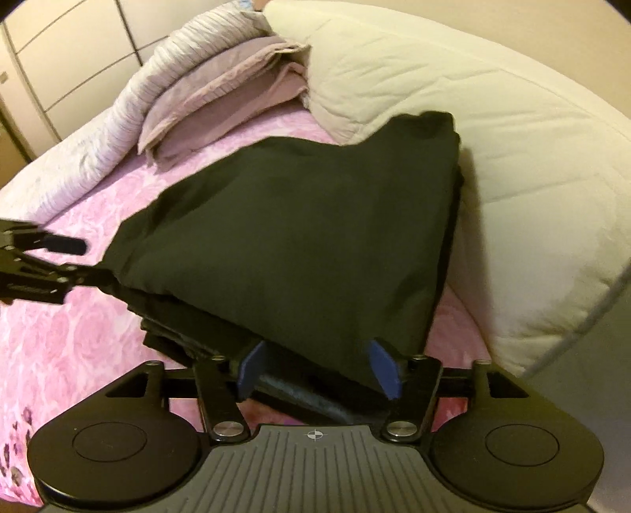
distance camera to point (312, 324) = 170 mm
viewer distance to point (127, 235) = 267 mm
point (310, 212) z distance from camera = 235 mm
